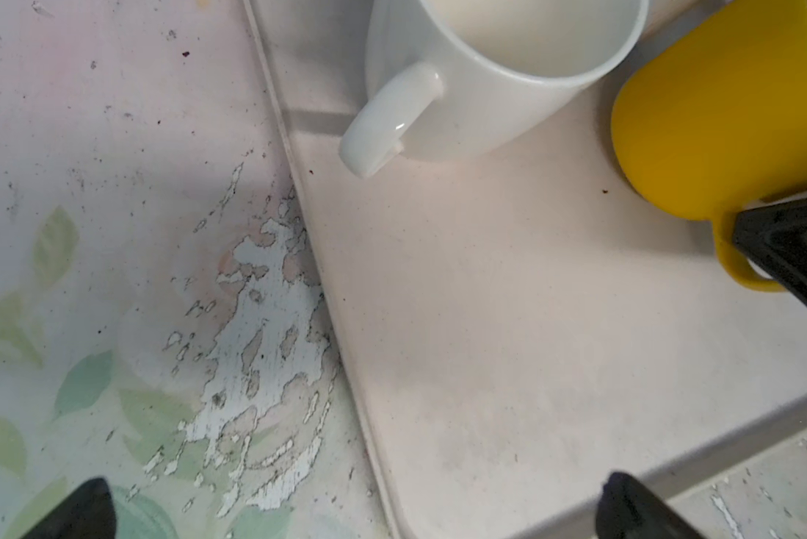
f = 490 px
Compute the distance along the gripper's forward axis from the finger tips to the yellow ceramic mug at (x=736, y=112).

Around 11.9 cm

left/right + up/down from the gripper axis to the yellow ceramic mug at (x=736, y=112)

14.5 cm right, 3.1 cm up

